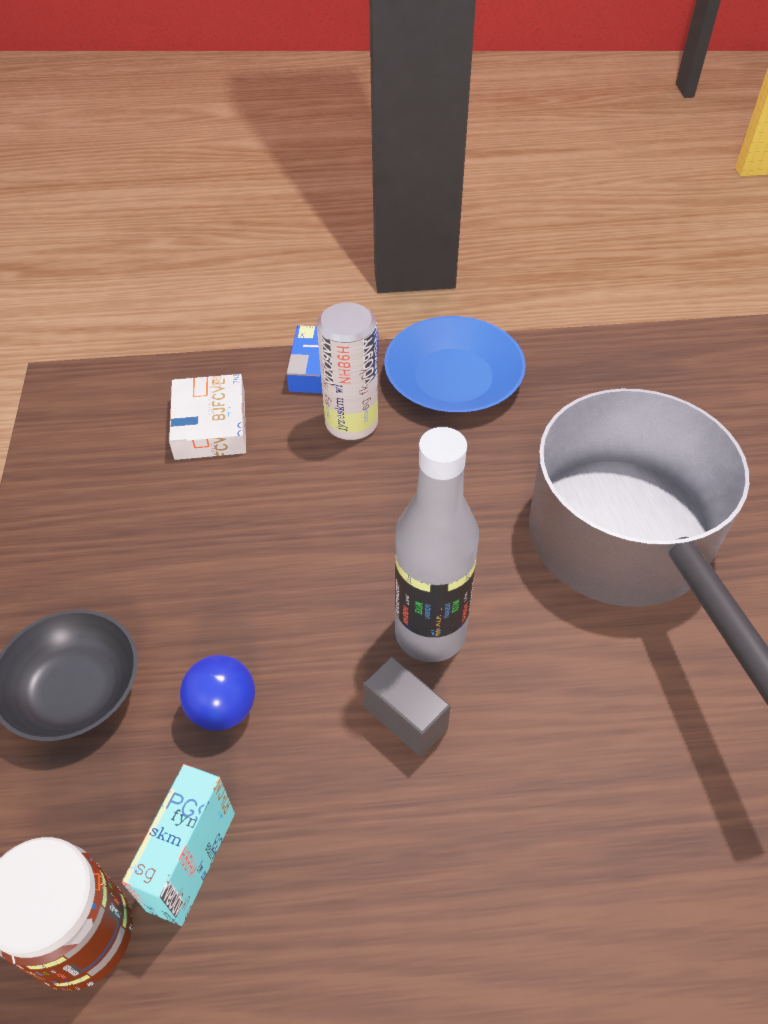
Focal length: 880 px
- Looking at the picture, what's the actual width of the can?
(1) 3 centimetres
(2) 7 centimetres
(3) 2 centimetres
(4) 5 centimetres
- (4) 5 centimetres
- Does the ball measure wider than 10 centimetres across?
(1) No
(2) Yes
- (1) No
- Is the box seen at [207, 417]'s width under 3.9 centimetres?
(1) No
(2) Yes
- (1) No
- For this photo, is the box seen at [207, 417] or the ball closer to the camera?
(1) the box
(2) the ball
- (2) the ball
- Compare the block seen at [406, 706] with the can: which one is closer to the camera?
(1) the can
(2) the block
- (2) the block
